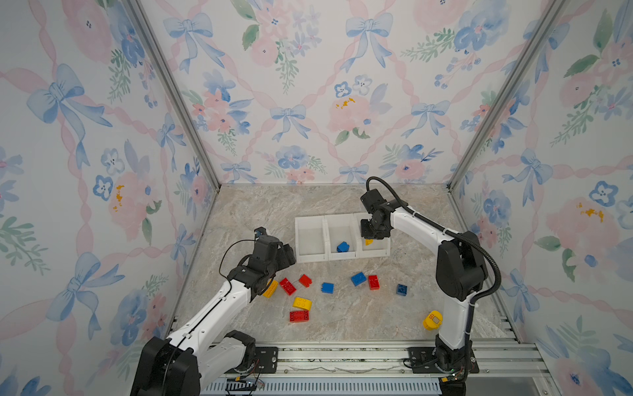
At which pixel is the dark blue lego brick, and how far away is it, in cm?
(402, 290), 88.2 cm
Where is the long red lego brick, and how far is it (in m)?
(288, 287), 0.889 m
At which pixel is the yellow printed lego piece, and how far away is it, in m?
(433, 321), 0.801 m
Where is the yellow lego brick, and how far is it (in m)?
(306, 304), 0.853 m
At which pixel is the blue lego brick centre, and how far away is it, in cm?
(326, 287), 90.7 cm
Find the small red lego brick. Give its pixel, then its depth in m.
(304, 279), 0.917 m
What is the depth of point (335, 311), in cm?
85.3
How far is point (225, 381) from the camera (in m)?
0.724
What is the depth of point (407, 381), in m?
0.724
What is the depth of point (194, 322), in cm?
46.5
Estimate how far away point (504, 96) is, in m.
0.889
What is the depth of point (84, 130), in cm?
54.8
